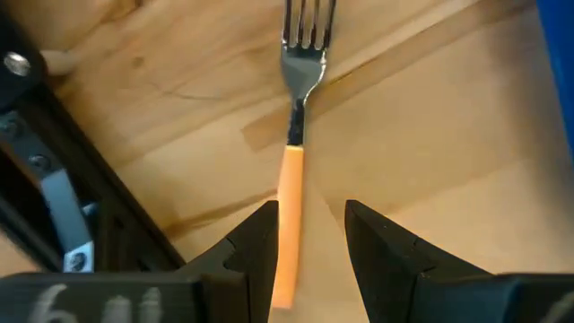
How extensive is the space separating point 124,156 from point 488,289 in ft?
0.631

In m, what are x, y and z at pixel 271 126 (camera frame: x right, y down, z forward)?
(-0.010, -0.021, 0.167)

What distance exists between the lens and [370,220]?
8.7cm

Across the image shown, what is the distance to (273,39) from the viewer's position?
0.149 meters

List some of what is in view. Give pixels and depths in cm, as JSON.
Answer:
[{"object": "black frame rail", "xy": [63, 179], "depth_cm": 15.6}, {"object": "orange-handled fork", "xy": [293, 135], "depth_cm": 16.0}]

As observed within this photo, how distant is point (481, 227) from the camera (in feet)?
0.593

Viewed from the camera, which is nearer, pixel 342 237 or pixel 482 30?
pixel 482 30

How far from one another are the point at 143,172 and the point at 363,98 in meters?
0.141

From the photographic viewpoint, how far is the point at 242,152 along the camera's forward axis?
0.570 feet

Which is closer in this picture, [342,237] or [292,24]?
[292,24]

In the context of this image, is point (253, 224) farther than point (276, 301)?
No

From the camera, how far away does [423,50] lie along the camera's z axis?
146mm

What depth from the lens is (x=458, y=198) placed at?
0.175 m

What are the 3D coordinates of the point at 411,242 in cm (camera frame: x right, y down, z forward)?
(3.1, 2.0, 7.3)

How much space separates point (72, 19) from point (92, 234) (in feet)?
0.378

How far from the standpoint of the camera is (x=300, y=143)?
16.2cm

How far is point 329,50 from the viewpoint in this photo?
150 millimetres

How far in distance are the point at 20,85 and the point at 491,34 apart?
23.0 cm
